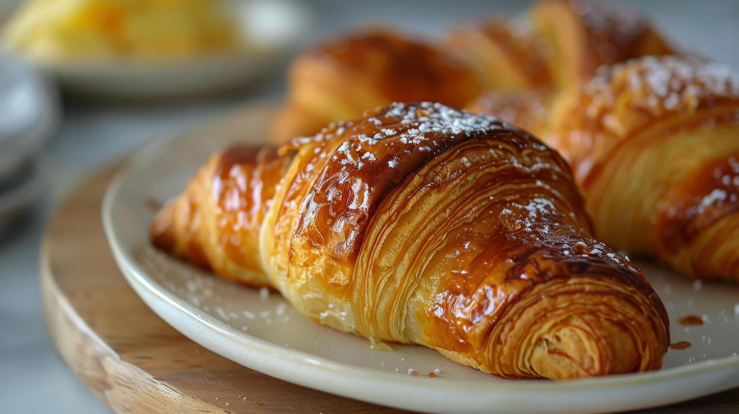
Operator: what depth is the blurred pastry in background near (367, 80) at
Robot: 0.450 meters
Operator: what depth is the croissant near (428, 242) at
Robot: 0.283 meters
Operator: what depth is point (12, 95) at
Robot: 0.462 meters
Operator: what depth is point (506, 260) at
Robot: 0.273 meters
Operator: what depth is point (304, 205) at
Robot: 0.290 meters
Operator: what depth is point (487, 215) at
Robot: 0.287 meters
